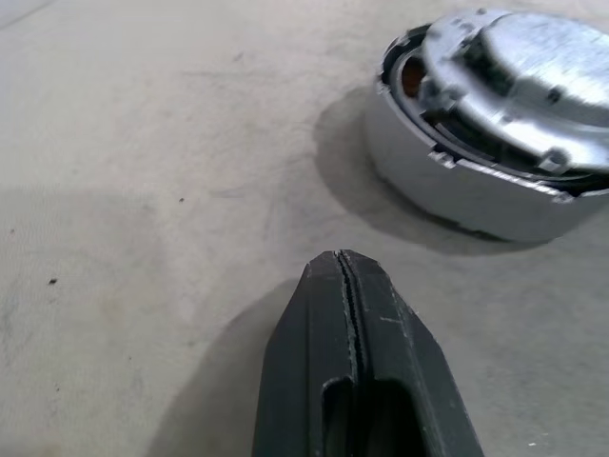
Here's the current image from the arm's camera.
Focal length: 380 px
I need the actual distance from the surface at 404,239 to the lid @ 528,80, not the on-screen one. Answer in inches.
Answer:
Looks like 2.1 in.
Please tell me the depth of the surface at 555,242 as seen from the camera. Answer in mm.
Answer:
Its depth is about 117 mm.
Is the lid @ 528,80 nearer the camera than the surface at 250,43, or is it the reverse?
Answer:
Closer: the lid @ 528,80
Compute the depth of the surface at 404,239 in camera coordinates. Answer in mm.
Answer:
That's 115 mm.
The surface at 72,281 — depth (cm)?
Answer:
The camera is 10.3 cm from the surface at 72,281.
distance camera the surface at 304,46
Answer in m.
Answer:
The surface at 304,46 sits about 0.173 m away.
